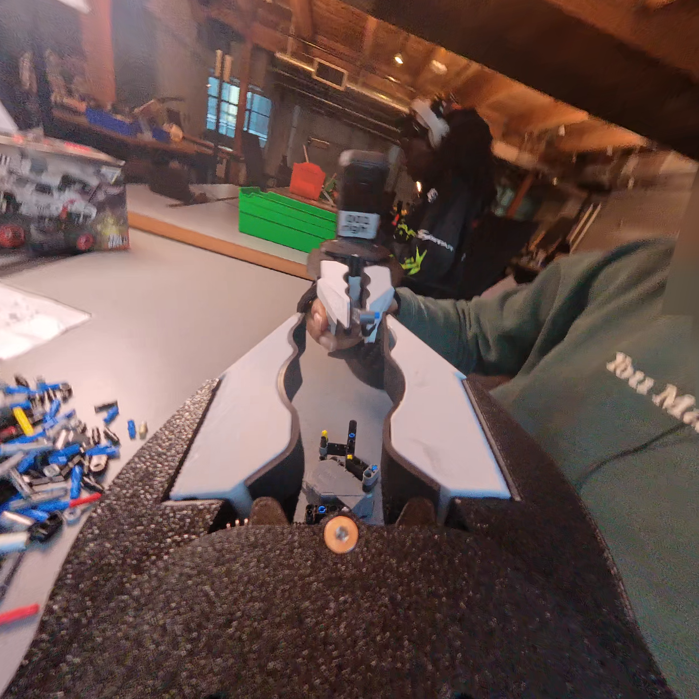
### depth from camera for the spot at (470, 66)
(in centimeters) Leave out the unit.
458.4

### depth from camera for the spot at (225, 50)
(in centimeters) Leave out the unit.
417.9

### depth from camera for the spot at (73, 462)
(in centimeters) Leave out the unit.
20.8

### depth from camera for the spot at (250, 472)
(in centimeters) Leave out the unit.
6.6

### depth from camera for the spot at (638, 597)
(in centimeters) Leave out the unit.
17.9

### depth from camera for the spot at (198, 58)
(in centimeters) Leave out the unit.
396.4

